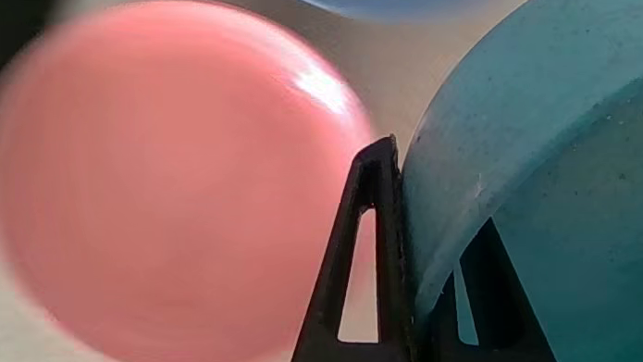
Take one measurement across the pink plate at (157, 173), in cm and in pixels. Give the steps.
Actual size ≈ 19.7 cm
Edge pixels: (92, 348), (221, 4)
Size in the image = √((221 - 92)² + (348 - 4)²) = 367 px
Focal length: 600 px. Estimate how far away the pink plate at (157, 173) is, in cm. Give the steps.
Distance from the camera = focal length × actual size / size in the image = 600 × 19.7 / 367 = 32.2 cm
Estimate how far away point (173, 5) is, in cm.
29.5
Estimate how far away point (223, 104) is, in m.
0.315
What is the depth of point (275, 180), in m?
0.330
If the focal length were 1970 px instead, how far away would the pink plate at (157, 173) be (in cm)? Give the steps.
Distance from the camera = focal length × actual size / size in the image = 1970 × 19.7 / 367 = 105.7 cm
